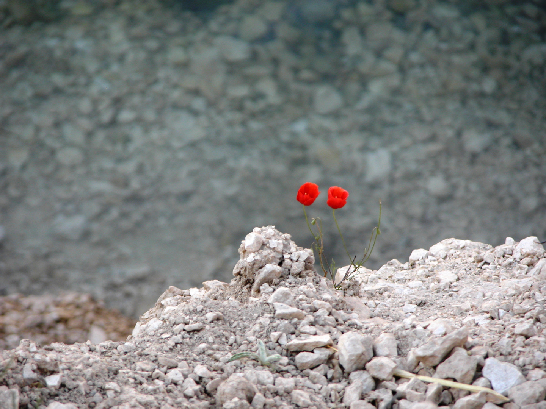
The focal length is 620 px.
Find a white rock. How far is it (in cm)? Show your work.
Location: (309, 343)
Endpoints: (284, 347), (331, 339)
Span in pixels = √((331 − 284)² + (347 − 339)²) = 48 px
Real span ≈ 9.1 cm
Depth = focal length × real span / span in pixels = 620 × 9.1 / 48 = 117.5 cm
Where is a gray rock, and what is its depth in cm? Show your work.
Location: (440, 347)
Endpoints: (417, 360), (468, 331)
Span in pixels = √((468 − 417)² + (360 − 331)²) = 59 px
Real span ≈ 10.5 cm
Depth = focal length × real span / span in pixels = 620 × 10.5 / 59 = 110.3 cm
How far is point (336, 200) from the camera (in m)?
1.412
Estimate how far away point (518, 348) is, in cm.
112.8
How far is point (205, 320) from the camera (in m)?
1.280
